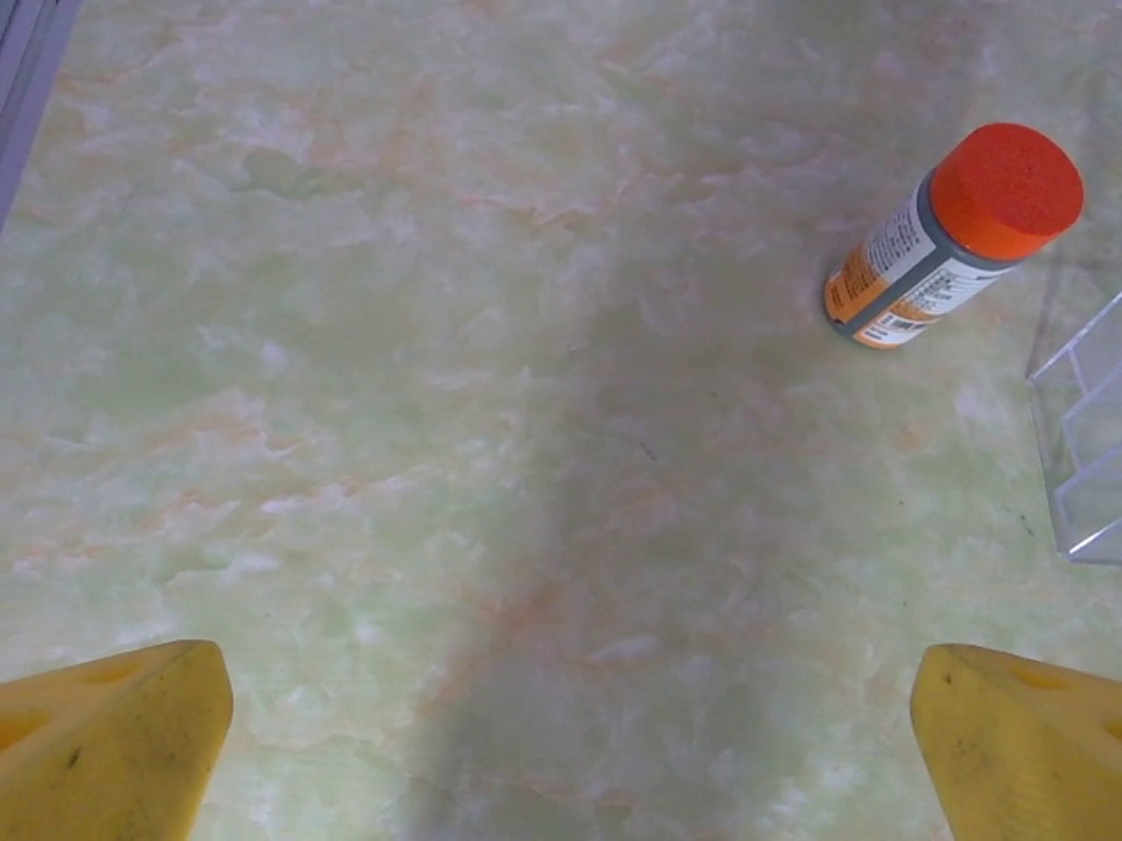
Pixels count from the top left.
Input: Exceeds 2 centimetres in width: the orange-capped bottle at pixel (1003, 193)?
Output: yes
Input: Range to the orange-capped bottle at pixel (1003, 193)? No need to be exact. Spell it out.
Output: twenty-six centimetres
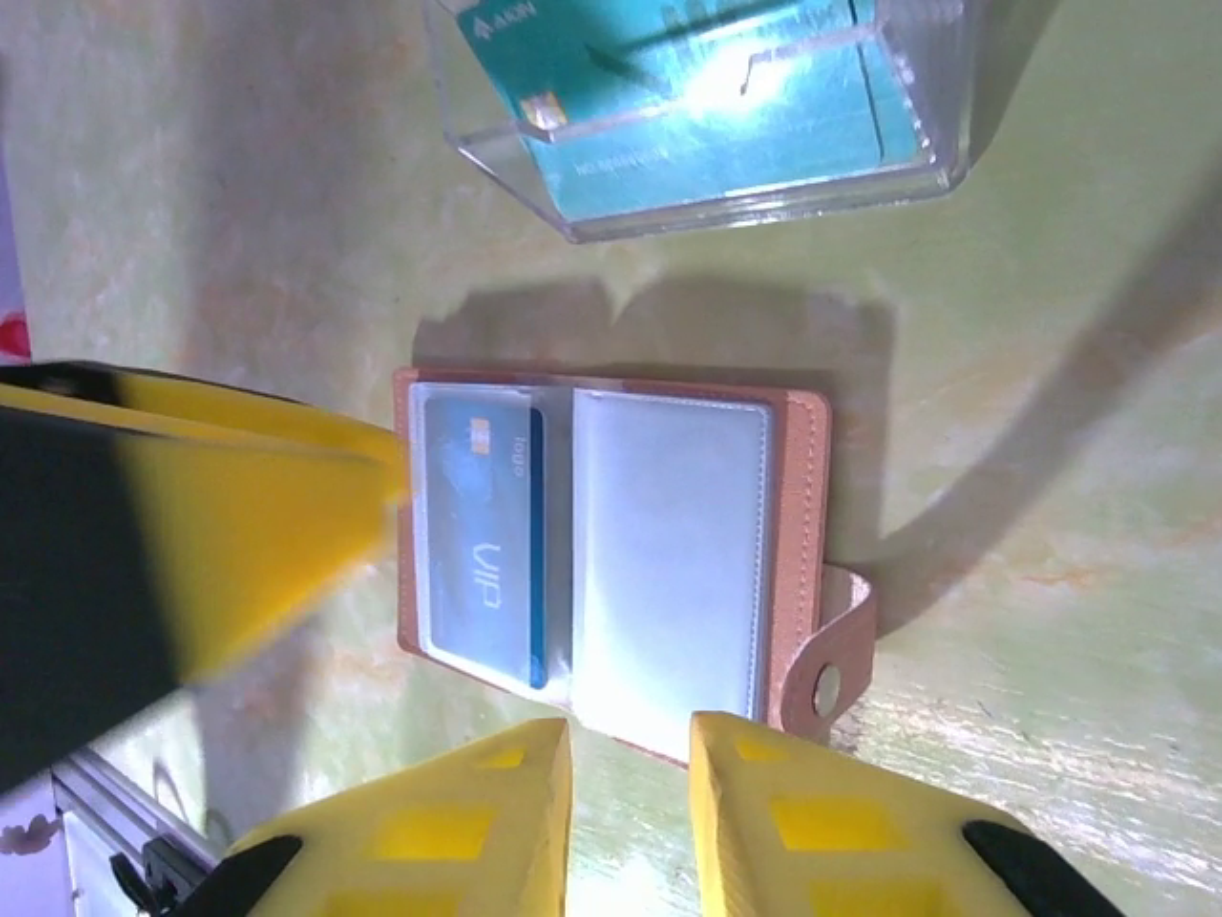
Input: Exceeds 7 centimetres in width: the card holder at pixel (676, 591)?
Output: yes
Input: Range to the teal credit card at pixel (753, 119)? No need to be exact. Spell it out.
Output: fifteen centimetres
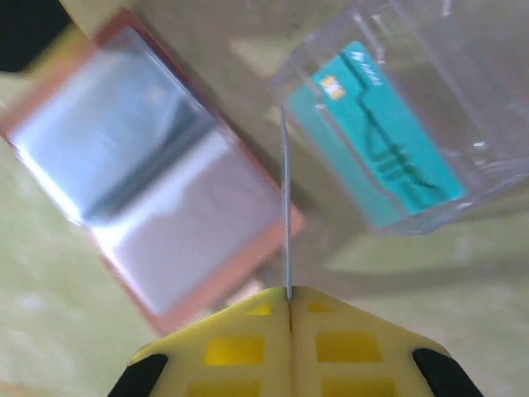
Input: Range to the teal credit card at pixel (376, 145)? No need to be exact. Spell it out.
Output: nineteen centimetres
